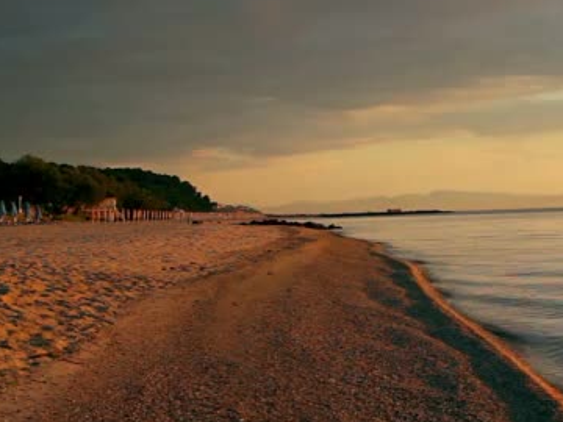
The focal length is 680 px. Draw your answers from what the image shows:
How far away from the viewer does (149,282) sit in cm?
1858

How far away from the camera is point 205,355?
10.0m

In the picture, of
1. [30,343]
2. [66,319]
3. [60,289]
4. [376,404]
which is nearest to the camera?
[376,404]

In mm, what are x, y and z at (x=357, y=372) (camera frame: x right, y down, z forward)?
(1009, 2153, 8973)

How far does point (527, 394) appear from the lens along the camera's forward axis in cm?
802

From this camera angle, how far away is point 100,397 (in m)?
7.89

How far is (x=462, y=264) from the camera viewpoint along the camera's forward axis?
31.8m

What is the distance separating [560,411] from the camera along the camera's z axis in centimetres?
728

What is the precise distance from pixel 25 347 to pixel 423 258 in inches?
1150

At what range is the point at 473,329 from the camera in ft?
42.7

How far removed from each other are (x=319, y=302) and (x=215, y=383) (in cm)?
782

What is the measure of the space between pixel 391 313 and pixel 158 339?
564cm

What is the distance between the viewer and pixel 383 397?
7.74 m

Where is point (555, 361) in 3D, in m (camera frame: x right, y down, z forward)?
(4.58, 2.53, 11.01)

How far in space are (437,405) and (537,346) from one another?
5.73 meters

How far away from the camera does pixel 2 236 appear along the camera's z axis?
3837 centimetres

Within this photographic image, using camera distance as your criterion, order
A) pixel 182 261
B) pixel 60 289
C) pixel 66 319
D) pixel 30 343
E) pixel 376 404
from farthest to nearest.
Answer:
pixel 182 261, pixel 60 289, pixel 66 319, pixel 30 343, pixel 376 404

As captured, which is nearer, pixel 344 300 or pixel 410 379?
pixel 410 379

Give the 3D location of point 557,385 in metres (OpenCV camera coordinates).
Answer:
(3.96, 2.51, 9.46)

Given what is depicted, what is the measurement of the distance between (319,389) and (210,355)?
2474 millimetres

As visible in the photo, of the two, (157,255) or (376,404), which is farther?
(157,255)

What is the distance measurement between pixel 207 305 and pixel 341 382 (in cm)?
693
